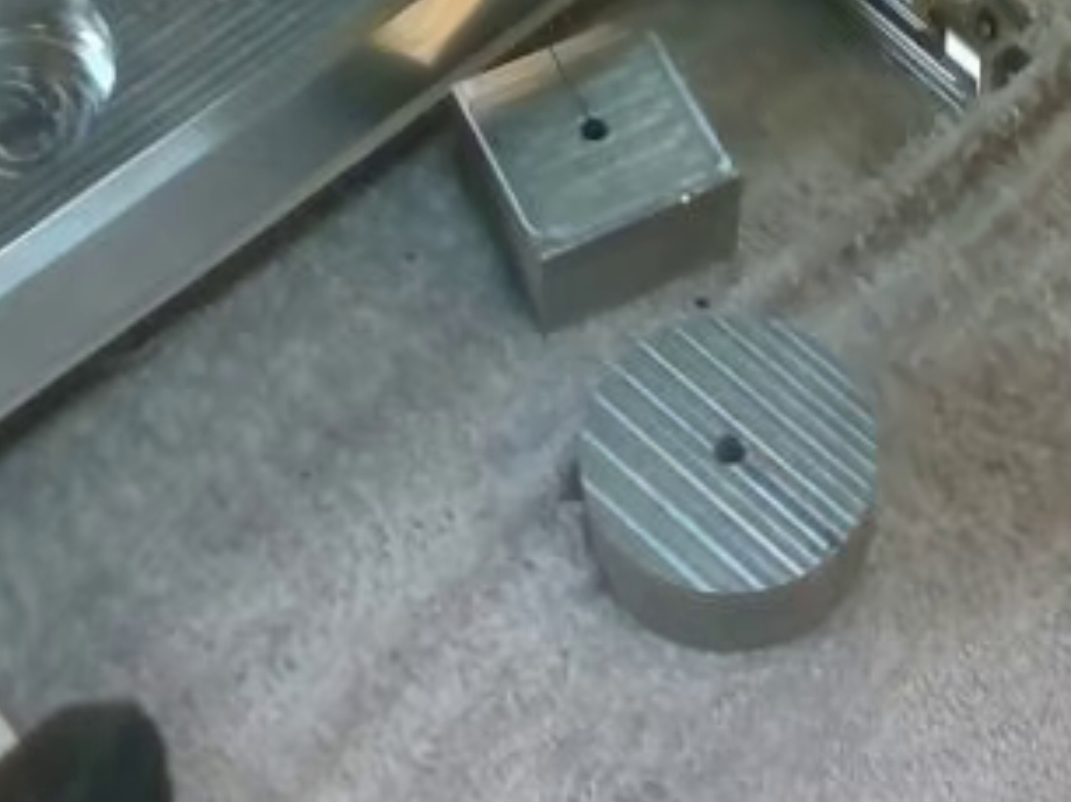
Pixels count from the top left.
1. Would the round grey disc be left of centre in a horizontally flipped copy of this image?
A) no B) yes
B)
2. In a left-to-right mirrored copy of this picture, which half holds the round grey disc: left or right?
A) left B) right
A)
